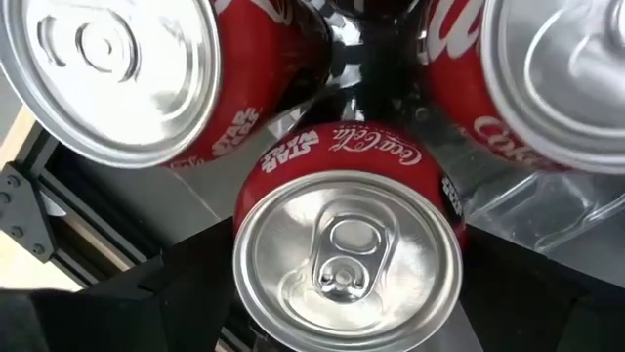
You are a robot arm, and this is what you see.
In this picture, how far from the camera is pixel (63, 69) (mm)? roughly 64 millimetres
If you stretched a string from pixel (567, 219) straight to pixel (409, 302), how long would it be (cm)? roughly 15.1 centimetres
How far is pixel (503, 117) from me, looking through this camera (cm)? roughly 6.0 centimetres
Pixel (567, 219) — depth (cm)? roughly 17.4 centimetres
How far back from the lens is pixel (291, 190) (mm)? roughly 72 millimetres
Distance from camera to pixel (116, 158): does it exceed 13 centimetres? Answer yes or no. no
